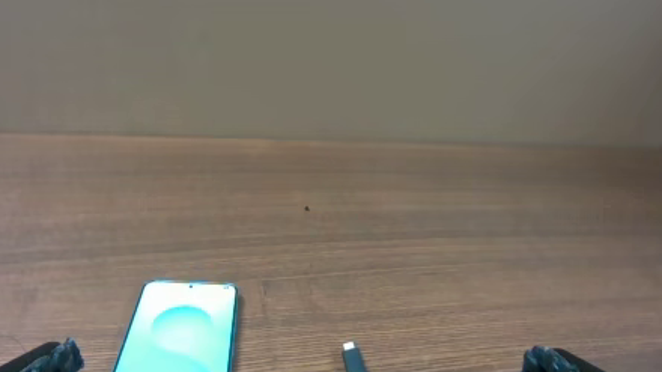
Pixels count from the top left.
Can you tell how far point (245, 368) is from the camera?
30.6 centimetres

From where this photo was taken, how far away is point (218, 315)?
33.3 centimetres

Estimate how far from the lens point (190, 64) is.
55.6 centimetres

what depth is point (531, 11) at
63.8 centimetres

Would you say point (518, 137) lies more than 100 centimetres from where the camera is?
No

